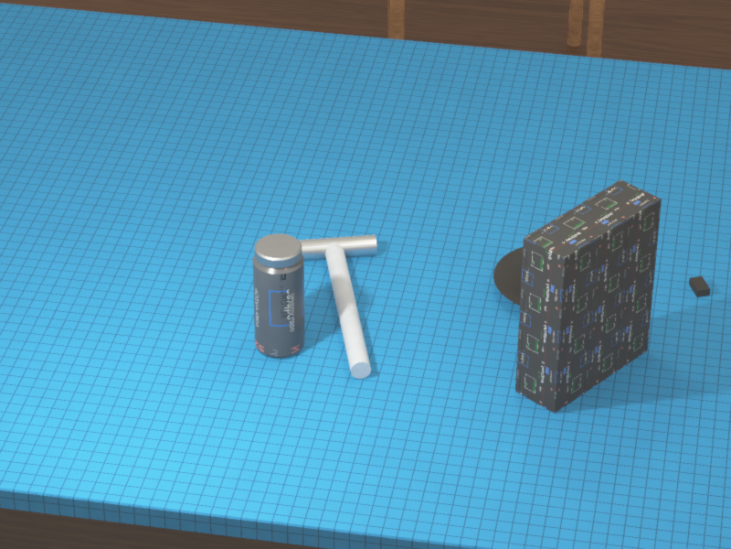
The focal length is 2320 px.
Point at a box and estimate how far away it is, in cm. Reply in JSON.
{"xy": [587, 295], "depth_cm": 269.6}
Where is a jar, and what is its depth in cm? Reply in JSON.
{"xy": [279, 296], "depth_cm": 278.2}
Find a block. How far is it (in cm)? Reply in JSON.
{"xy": [699, 286], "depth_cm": 295.6}
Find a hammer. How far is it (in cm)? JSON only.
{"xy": [344, 290], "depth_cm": 291.7}
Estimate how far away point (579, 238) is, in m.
2.661
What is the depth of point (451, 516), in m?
2.597
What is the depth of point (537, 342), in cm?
272.1
